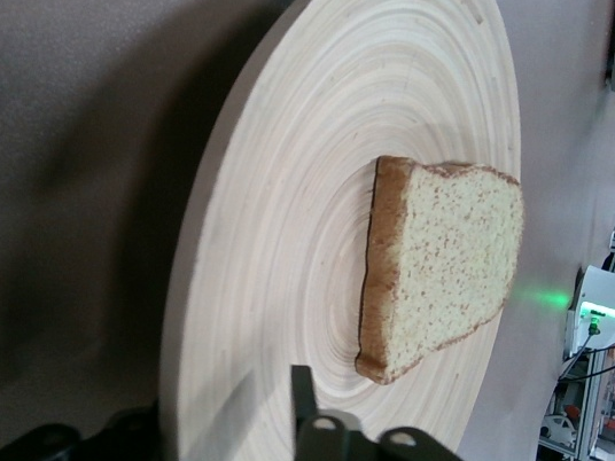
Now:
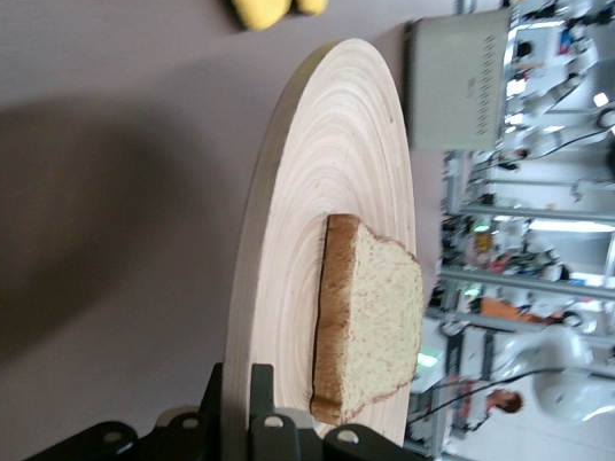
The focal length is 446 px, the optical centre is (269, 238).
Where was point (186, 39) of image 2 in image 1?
out of view
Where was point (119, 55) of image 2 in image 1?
out of view
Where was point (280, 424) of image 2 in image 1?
on the gripper
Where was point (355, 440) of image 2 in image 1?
on the gripper
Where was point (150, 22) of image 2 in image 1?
out of view
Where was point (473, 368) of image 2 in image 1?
out of view
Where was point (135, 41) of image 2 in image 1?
out of view
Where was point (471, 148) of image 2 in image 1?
out of view
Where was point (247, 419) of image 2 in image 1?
on the gripper
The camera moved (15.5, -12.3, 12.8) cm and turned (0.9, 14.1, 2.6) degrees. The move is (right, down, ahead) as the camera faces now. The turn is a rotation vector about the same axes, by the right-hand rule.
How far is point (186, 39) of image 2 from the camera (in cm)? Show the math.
Same point in image 1: out of view, so can't triangulate
Depth by eye ≈ 28.9 cm
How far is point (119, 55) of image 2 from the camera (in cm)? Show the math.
Same point in image 1: out of view, so can't triangulate
Depth by eye ≈ 24.2 cm
